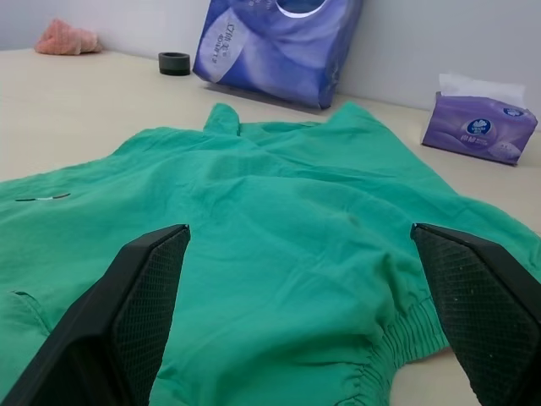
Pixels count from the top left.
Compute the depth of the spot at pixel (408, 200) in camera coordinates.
Looks like 11.0in.
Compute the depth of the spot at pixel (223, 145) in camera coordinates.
Looks like 13.8in.
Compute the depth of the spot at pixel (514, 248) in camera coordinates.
Looks like 9.5in.
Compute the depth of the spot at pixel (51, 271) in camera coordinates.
Looks like 7.5in.
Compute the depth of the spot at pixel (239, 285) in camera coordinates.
Looks like 7.5in.
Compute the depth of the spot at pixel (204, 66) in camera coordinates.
Looks like 22.4in.
